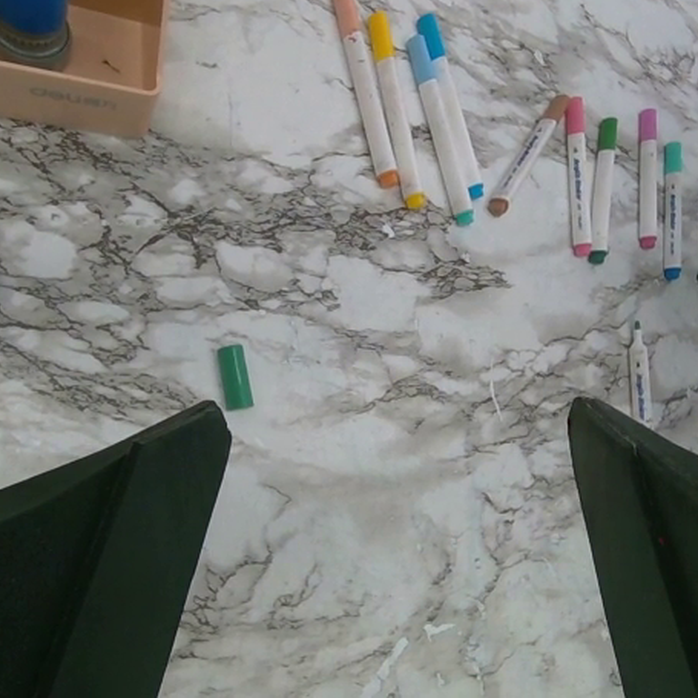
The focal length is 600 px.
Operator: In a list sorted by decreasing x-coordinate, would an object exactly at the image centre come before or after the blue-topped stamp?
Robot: Before.
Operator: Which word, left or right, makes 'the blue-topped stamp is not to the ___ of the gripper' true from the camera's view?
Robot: Right.
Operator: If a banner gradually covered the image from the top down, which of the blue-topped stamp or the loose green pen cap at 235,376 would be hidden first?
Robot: The blue-topped stamp.
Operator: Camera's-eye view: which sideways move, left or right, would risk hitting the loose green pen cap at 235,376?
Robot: Left.
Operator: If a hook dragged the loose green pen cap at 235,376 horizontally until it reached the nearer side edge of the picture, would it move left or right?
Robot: Left.
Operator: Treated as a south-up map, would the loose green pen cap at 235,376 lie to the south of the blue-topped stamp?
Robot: No.
